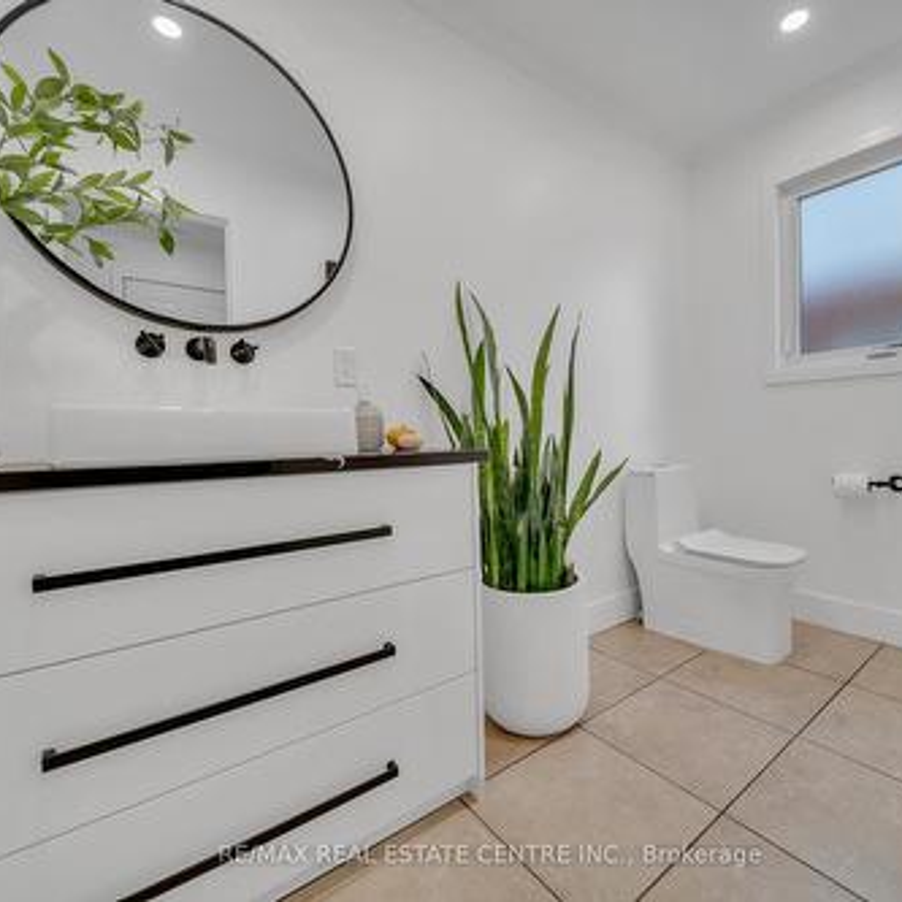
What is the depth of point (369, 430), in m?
1.300
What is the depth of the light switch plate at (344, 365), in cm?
151.0
